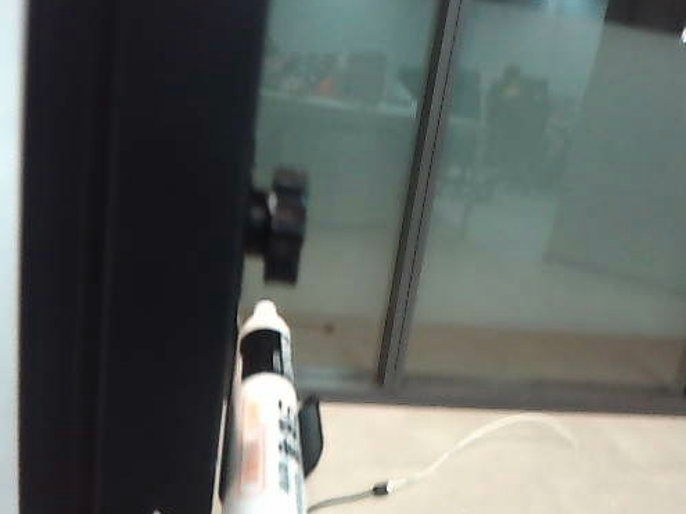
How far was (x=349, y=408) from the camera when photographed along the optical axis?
1.763m

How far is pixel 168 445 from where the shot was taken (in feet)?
0.355

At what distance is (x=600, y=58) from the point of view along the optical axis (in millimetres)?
1594

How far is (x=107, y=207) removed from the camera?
0.098 m

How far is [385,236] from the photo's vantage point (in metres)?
1.692

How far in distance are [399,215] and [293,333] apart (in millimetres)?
441

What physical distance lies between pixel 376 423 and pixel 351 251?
18.68 inches

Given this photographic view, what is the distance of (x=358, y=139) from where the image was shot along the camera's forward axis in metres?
1.602

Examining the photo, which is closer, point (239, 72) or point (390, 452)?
point (239, 72)

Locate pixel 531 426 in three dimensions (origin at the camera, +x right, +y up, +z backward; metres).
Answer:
(0.552, -0.495, -1.807)

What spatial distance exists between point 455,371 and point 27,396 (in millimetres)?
1795

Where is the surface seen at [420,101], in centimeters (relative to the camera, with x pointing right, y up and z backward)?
(19.5, 38.8, -158.9)

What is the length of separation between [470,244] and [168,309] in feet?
5.430

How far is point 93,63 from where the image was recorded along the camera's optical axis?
0.094m

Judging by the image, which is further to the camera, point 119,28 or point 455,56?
point 455,56

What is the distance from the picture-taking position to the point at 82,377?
111 mm

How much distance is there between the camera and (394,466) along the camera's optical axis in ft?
5.044

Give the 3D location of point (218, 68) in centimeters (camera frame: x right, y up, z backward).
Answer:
(-1.8, 2.7, -9.2)

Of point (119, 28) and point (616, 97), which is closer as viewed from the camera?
point (119, 28)

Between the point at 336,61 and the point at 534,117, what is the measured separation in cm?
52.7

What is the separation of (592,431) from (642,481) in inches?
8.73
